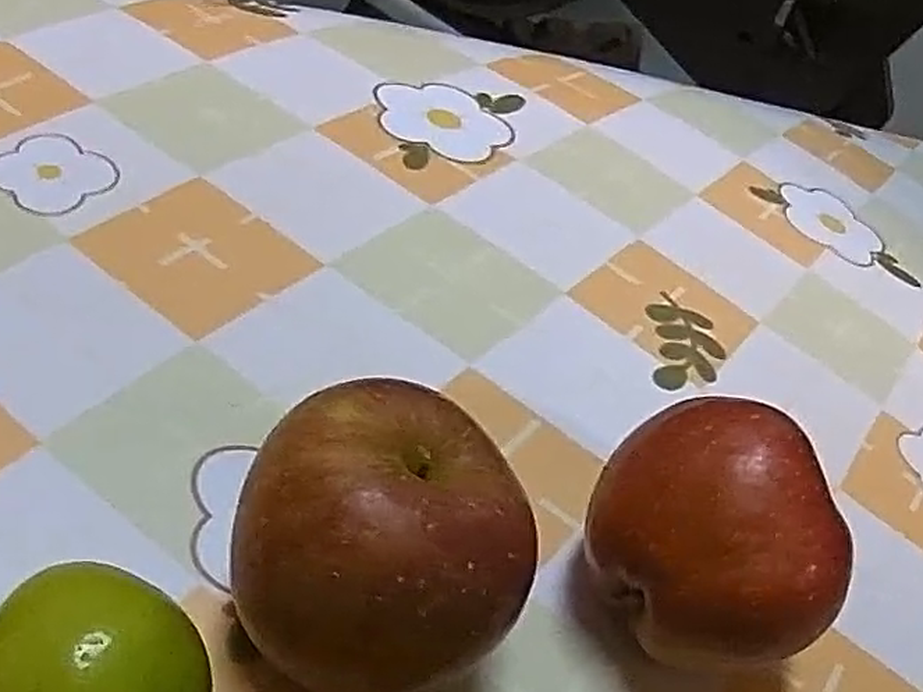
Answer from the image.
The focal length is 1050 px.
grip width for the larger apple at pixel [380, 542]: 63mm.
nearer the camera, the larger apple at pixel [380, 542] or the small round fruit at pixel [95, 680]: The small round fruit.
